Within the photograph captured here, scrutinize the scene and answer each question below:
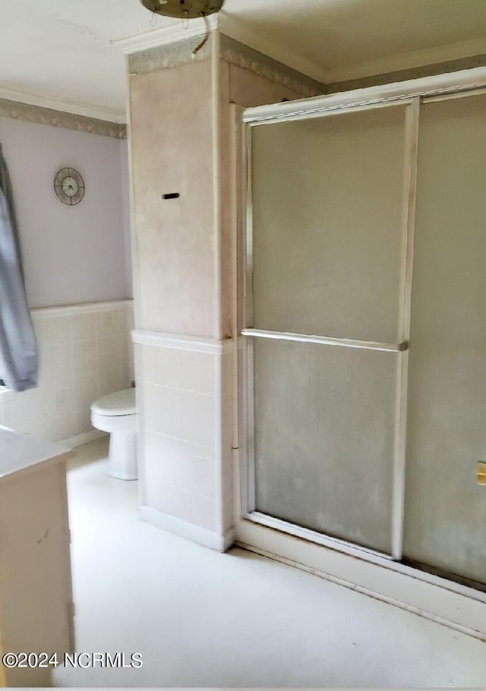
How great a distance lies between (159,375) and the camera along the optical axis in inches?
102

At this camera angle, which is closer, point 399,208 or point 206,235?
point 399,208

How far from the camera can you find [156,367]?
2.58 meters

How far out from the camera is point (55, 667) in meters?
1.76

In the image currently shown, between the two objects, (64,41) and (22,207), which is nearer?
(64,41)

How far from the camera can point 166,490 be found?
8.63 ft

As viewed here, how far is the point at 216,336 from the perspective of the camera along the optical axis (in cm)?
236

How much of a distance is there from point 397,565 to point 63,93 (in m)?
3.05

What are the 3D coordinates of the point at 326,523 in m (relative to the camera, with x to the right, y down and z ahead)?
(0.35, 0.75, 2.32)

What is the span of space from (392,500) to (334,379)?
51 centimetres

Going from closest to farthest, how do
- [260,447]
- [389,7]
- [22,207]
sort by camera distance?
[389,7]
[260,447]
[22,207]

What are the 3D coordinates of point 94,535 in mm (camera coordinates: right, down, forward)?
(-705, 904, 2598)

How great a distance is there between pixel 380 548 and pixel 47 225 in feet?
8.80

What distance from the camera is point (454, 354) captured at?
1910 millimetres

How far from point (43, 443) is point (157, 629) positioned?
86cm

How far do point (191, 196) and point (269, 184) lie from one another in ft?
1.09

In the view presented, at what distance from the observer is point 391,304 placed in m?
2.02

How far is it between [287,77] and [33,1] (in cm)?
114

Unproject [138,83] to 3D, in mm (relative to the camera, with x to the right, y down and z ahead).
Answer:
(-461, -1159, 2416)

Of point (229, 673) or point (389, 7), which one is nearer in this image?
point (229, 673)

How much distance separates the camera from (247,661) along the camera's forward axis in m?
1.83

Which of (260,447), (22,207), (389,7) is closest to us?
(389,7)

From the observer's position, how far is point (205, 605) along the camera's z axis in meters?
2.11
